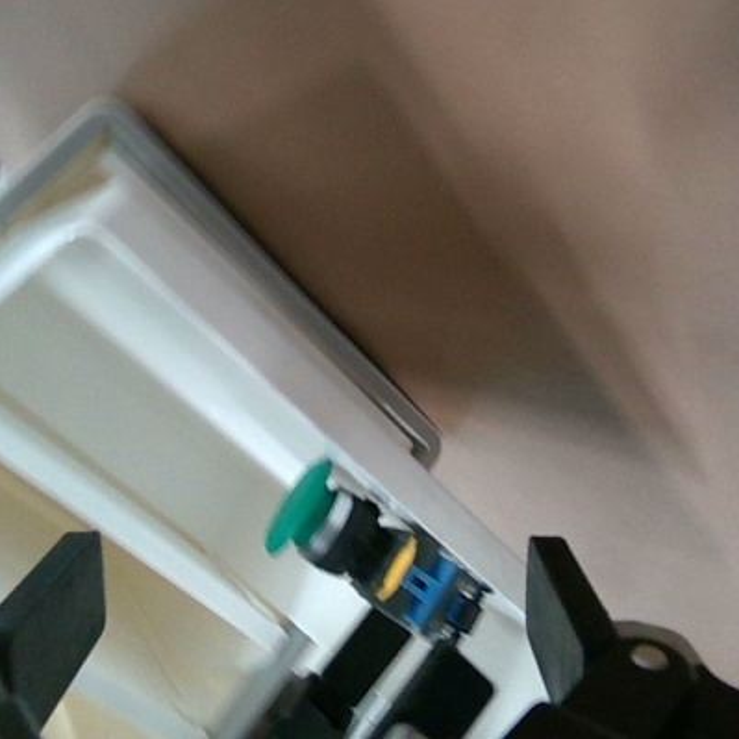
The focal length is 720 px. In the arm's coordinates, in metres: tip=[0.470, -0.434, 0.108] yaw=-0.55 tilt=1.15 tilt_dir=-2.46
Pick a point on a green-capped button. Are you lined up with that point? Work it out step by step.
Green-capped button: pixel (302, 515)
Going straight down, the gripper lands at: (559, 226)
Error right in the image ≈ -0.024 m
Error up in the image ≈ -0.084 m
Image right, in the arm's axes = (cos(yaw), sin(yaw)) = (cos(-0.55), sin(-0.55)) = (0.853, -0.523)
Image up, in the arm's axes = (-sin(yaw), cos(yaw)) = (0.523, 0.853)
Move = error right × image right + error up × image up = -0.024 × (0.853, -0.523) + (-0.084) × (0.523, 0.853) = (-0.064, -0.059) m
Goal = tip + move = (0.470, -0.434) + (-0.064, -0.059) = (0.406, -0.493) m
Length of the move = √((-0.064)² + (-0.059)²) = 0.087 m
Lined up (within 0.02 m)? 0.087 ≥ 0.02, so no
